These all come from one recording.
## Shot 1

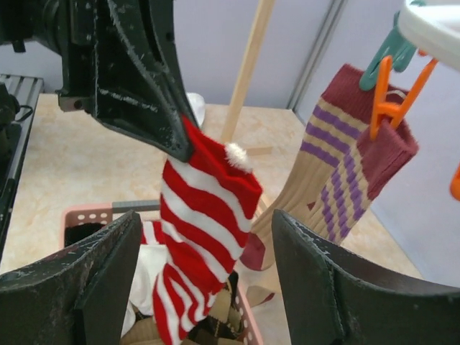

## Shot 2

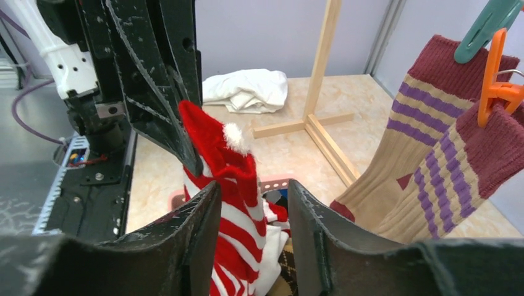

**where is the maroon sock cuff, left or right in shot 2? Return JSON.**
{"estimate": "right"}

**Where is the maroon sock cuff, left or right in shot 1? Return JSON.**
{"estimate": "right"}

